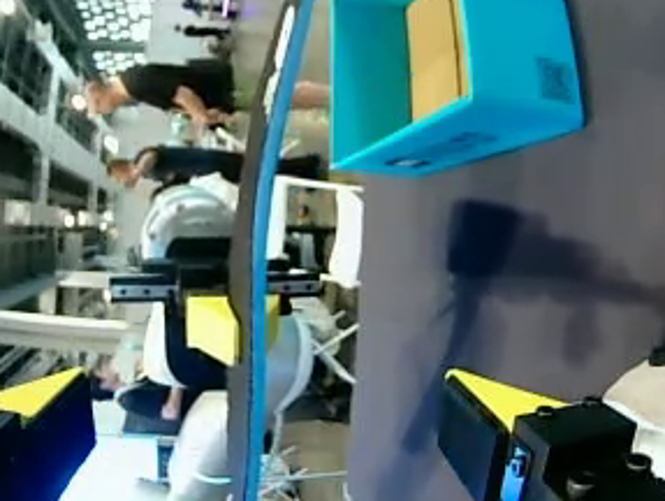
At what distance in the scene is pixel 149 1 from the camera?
6.395m

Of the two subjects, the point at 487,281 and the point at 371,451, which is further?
the point at 371,451

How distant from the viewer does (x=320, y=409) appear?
3.509 metres

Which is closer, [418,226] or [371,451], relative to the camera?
[418,226]

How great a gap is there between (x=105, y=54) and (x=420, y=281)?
7902 mm

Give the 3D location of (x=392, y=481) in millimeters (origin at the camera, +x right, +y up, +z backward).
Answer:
(115, -405, -788)

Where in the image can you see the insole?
(256, 212)

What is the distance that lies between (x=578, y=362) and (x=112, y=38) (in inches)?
319.89

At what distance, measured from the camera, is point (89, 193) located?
6.951 metres

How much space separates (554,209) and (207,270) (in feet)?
1.174

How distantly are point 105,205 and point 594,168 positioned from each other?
7.696 meters

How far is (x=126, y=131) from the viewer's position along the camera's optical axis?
6.700m

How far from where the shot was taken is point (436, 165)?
0.658 metres

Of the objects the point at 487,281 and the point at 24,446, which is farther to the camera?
the point at 487,281

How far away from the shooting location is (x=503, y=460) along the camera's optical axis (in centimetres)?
8.9

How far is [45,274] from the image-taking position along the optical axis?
6591mm

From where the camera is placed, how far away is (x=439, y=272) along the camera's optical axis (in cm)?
69.3

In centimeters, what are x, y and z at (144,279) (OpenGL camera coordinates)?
(-11.5, -1.9, -28.6)
